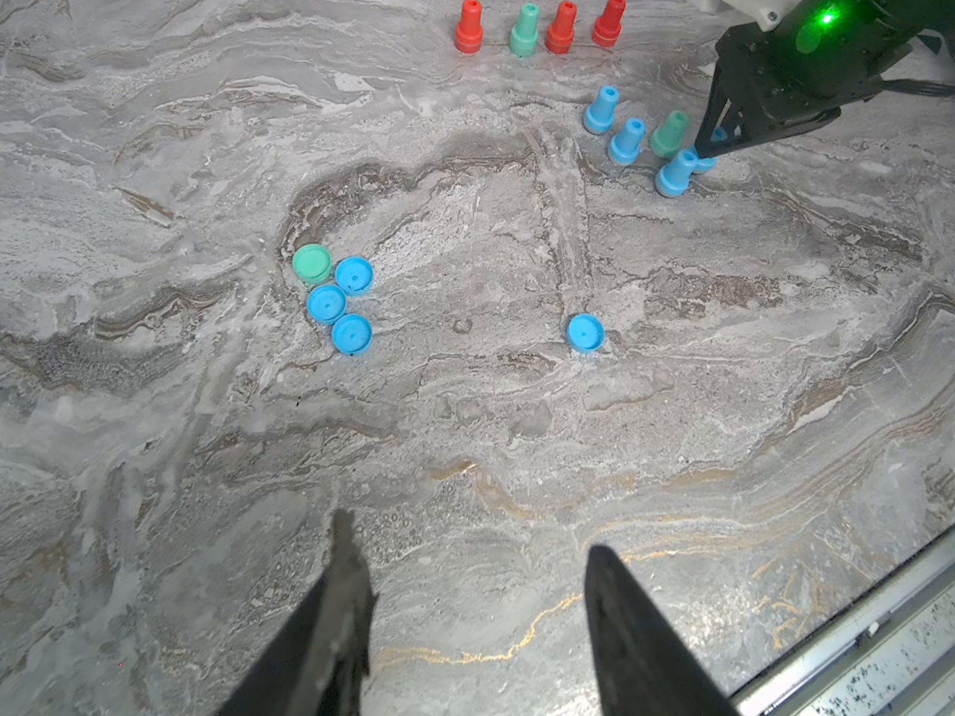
(1) Is the lone blue cap near column 585, row 332 at a distance of less than 4 inches from the tips of the gripper fingers?
Solution: Nope.
(2) State the distance between the gripper fingertips and the green cap near column 312, row 264.
Solution: 11 inches.
